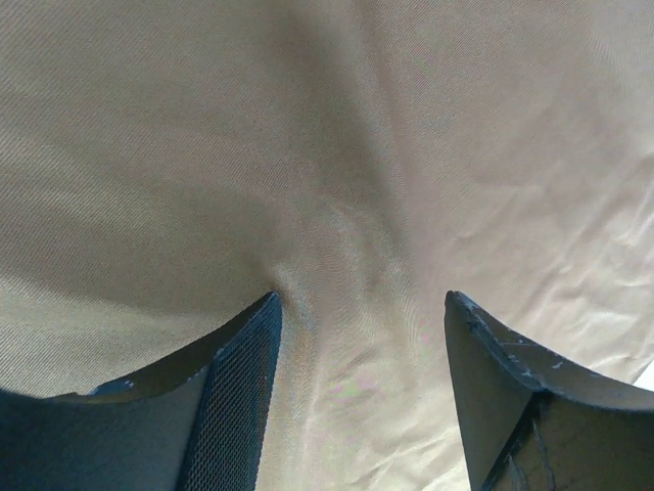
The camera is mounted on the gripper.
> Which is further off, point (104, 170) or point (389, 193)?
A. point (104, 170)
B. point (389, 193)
B. point (389, 193)
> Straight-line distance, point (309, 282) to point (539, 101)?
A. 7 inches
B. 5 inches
B. 5 inches
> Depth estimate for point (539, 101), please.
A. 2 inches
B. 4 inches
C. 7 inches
C. 7 inches
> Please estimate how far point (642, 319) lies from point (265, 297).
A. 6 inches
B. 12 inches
B. 12 inches
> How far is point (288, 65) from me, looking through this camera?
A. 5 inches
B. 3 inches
A. 5 inches
